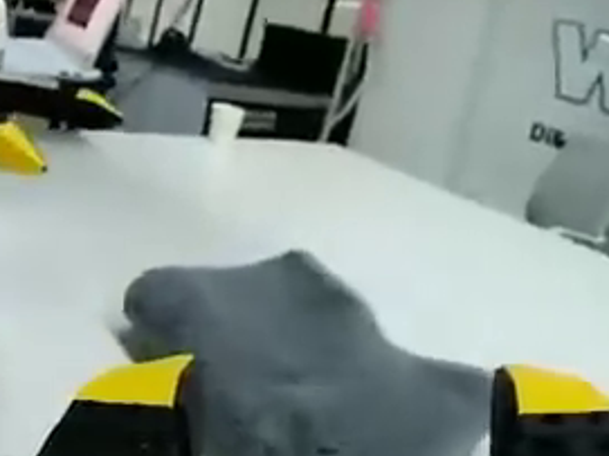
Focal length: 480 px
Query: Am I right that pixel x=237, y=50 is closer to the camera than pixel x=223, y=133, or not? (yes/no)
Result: no
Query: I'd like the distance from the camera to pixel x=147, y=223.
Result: 55.2 cm
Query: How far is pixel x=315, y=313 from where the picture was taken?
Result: 36.6 cm
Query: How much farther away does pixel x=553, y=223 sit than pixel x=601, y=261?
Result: 80.5 cm
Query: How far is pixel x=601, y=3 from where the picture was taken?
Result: 208.9 cm
